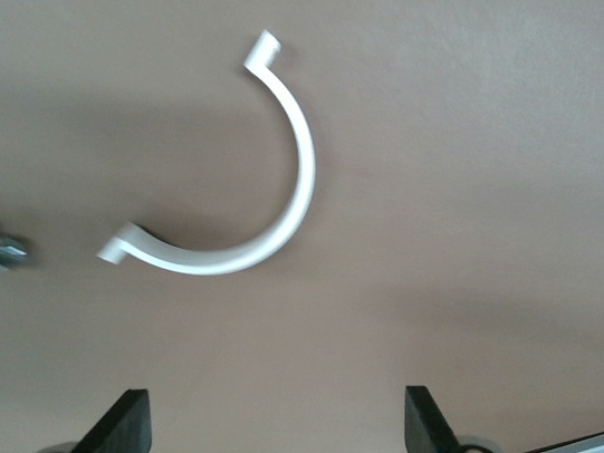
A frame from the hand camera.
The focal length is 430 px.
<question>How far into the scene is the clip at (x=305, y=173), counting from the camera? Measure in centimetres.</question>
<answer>30.1</answer>
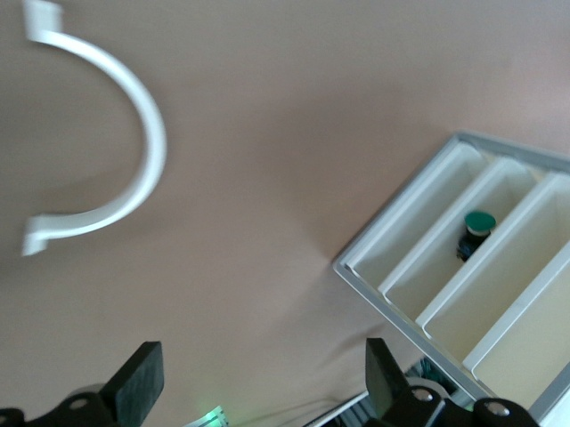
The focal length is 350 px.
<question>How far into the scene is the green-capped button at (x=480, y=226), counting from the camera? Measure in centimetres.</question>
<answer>46.1</answer>
